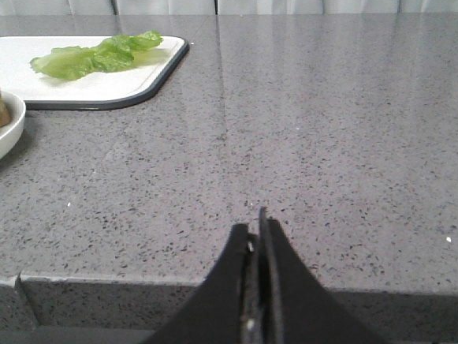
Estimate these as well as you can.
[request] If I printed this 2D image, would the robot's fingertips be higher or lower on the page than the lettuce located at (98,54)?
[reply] Lower.
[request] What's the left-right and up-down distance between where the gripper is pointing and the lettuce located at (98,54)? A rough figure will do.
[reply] Left 180mm and up 11mm.
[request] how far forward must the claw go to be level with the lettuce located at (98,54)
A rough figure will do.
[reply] About 361mm.
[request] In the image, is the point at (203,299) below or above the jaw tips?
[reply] Below.
